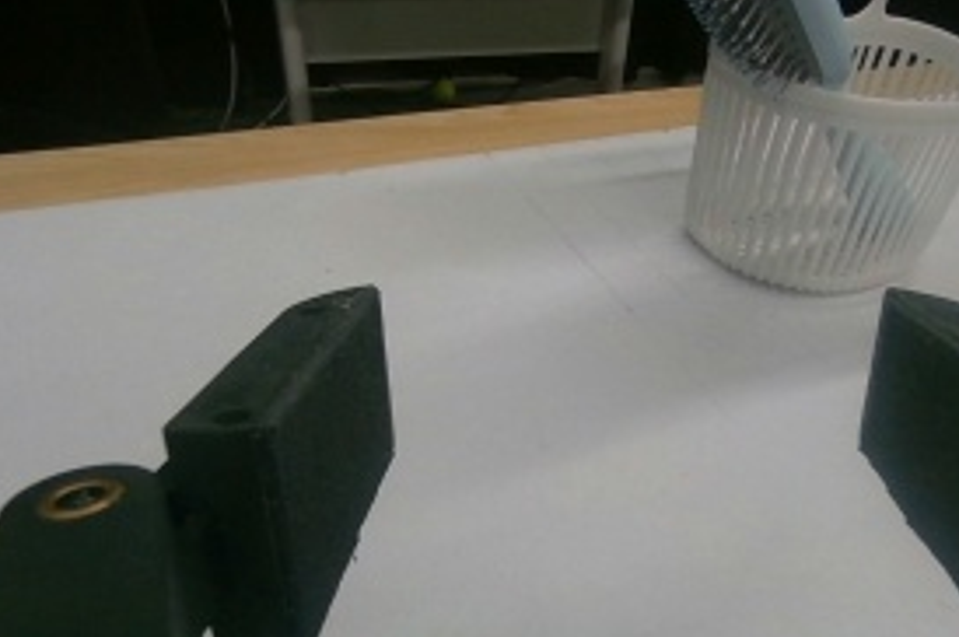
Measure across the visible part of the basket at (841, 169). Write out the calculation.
True span: about 12.2 cm
Edge pixels: (712, 63), (950, 198)
Span in the image = sqrt((950 - 712)^2 + (198 - 63)^2) = 274 px
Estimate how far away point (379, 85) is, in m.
2.007
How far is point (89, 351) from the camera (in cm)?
26.7
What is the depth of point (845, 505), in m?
0.260
